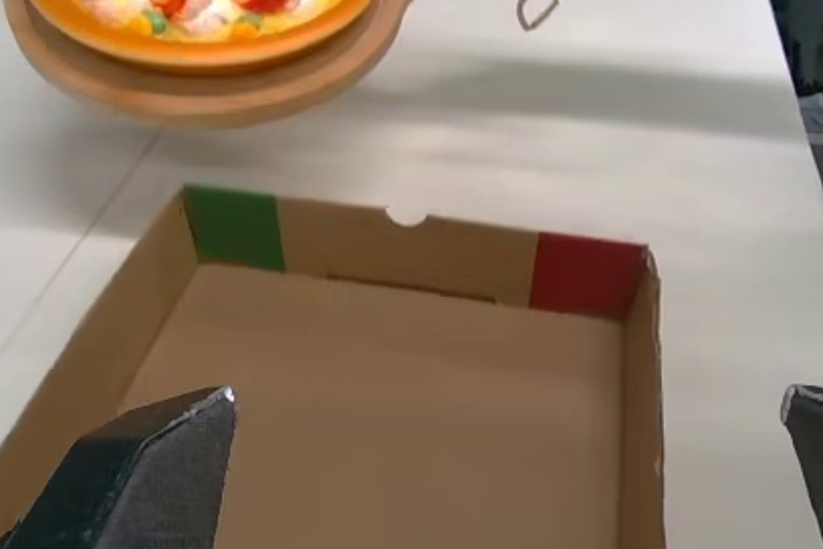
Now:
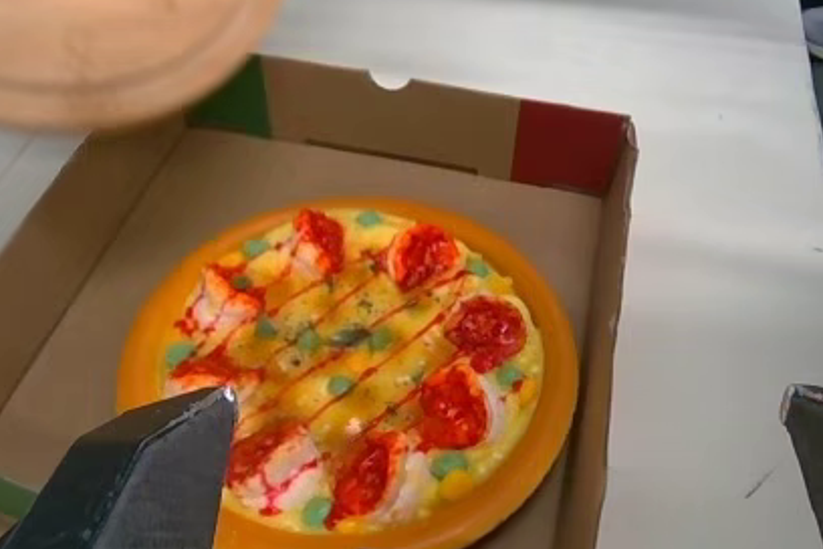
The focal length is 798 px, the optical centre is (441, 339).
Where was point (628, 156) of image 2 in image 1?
[650, 284]
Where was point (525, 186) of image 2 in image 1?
[543, 313]
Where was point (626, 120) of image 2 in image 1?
[644, 249]
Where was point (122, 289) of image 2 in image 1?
hidden
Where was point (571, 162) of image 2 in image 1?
[592, 288]
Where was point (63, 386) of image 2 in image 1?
hidden
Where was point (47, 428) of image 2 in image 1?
out of view
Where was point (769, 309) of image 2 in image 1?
hidden
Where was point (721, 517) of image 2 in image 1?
out of view
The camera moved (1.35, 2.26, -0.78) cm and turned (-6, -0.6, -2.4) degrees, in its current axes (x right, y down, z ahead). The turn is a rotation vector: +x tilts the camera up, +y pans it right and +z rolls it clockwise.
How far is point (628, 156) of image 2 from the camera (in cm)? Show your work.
Match in image 1: (650, 284)
Lens distortion: small
Corrected for the turn = (650, 284) rotated by (6, 0.6, 2.4) degrees = (666, 208)
Parallax in y = 208 - 156 = 52 px
Pixels from centre = 208 - 339 = -131 px
Depth = (focal length · move down - pixels from centre · move ahead) / parallax = (798 · 2.26 - (-131) · (-0.78)) / 52 = (1803.48 - 102.18) / 52 = 1701.3 / 52 = 32.7 cm
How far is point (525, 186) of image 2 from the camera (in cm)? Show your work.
Match in image 1: (543, 313)
Lens distortion: small
Corrected for the turn = (543, 313) rotated by (6, 0.6, 2.4) degrees = (555, 233)
Parallax in y = 233 - 186 = 47 px
Pixels from centre = 233 - 339 = -106 px
Depth = (focal length · move down - pixels from centre · move ahead) / parallax = (798 · 2.26 - (-106) · (-0.78)) / 47 = (1803.48 - 82.68) / 47 = 1720.8 / 47 = 36.6 cm
